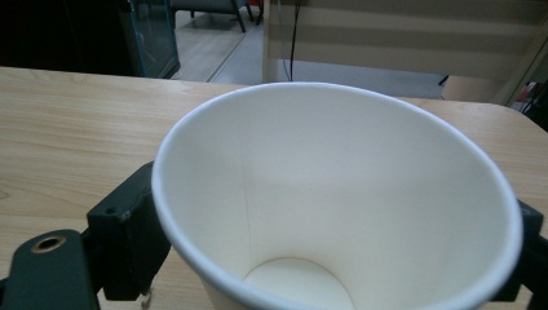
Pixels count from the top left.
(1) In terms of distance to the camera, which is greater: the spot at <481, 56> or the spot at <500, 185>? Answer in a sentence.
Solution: That would be the spot at <481, 56>.
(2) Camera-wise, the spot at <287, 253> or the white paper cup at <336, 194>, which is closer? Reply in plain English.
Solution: The white paper cup at <336, 194>, by the look of it.
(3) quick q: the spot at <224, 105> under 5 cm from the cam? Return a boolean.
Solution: False
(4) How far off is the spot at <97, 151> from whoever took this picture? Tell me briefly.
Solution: About 20.5 cm from the camera.
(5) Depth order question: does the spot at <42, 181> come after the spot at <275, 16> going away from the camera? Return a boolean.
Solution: False
